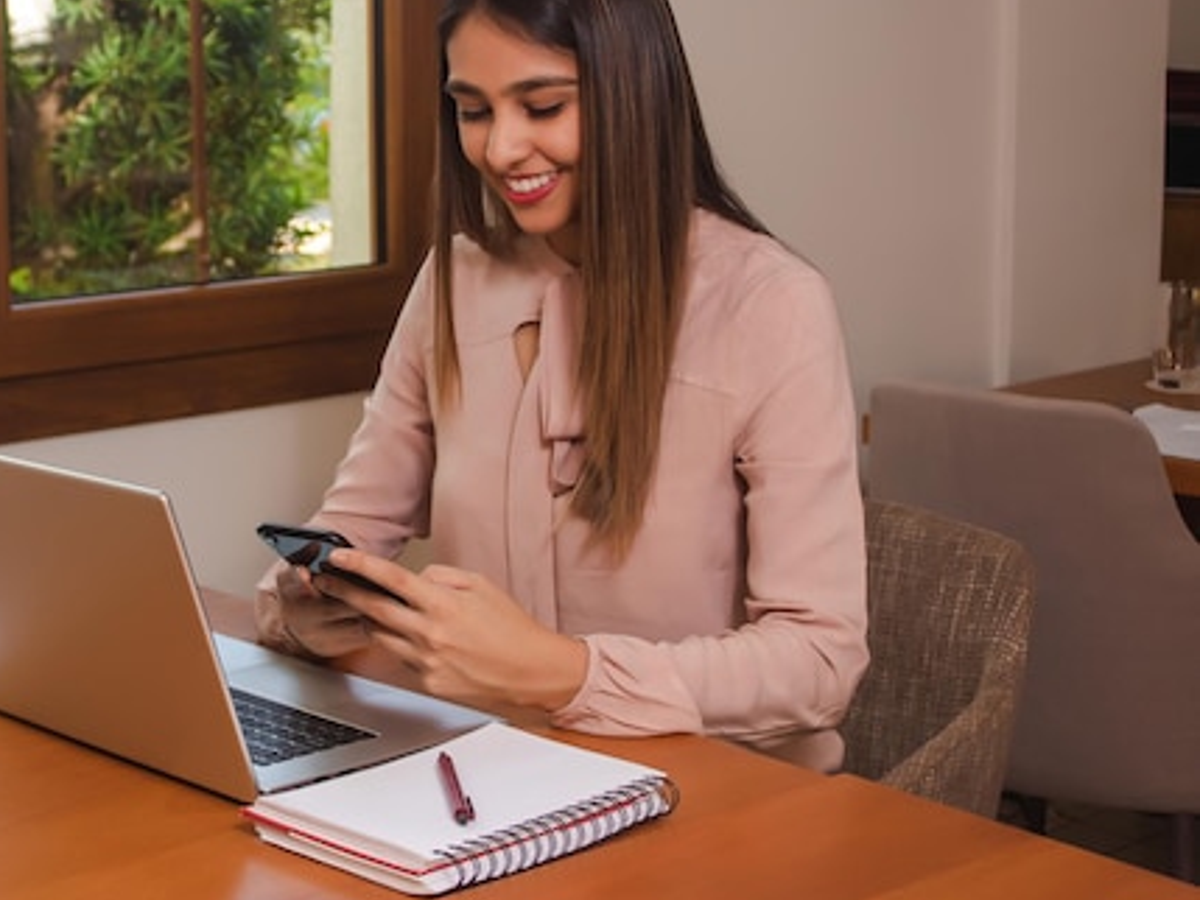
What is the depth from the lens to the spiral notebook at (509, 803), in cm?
152.3
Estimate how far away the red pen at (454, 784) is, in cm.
152.8
